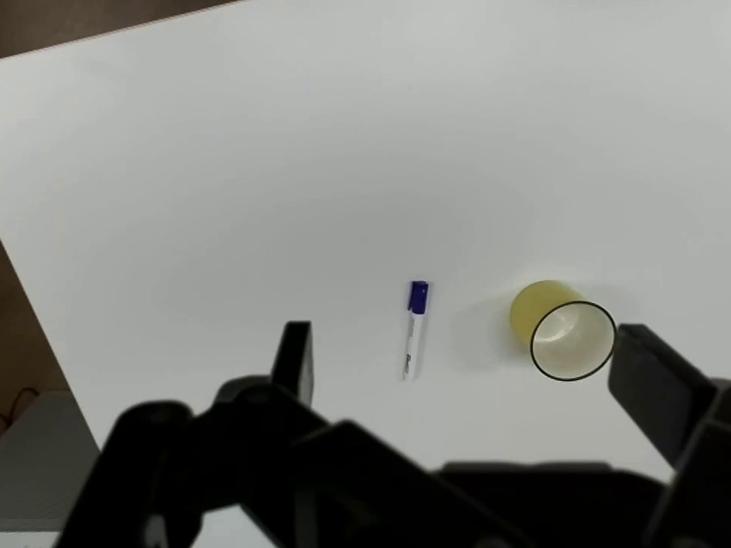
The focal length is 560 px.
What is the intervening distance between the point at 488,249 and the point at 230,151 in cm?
31.3

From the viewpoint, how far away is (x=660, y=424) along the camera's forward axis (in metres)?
0.135

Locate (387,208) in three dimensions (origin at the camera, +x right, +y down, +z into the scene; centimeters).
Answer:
(2.5, -7.4, 63.2)

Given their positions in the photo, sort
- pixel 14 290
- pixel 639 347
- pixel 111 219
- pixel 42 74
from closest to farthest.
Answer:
pixel 639 347
pixel 42 74
pixel 111 219
pixel 14 290

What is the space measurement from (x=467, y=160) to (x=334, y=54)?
18.2cm

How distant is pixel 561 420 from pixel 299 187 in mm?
465

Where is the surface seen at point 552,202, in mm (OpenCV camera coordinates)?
(215, -82, 644)

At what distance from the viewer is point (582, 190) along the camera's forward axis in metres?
0.642

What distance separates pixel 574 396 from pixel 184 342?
0.504 metres

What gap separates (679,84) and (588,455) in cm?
48.8

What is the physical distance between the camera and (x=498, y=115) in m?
0.606

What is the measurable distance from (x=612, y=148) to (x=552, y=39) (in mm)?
140

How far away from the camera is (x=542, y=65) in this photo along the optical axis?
59.1 cm

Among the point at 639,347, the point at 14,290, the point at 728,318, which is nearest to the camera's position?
the point at 639,347

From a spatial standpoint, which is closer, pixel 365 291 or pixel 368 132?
pixel 368 132

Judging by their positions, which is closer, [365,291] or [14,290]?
[365,291]

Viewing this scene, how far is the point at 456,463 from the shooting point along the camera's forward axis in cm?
75.4

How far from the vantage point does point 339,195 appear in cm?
62.3

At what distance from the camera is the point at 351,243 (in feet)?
2.111

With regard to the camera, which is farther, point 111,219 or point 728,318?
point 728,318

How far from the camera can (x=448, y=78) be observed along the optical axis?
58.9cm

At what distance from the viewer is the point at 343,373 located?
70.0 centimetres

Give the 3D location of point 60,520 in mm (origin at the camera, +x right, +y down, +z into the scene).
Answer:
(-572, 463, 1043)
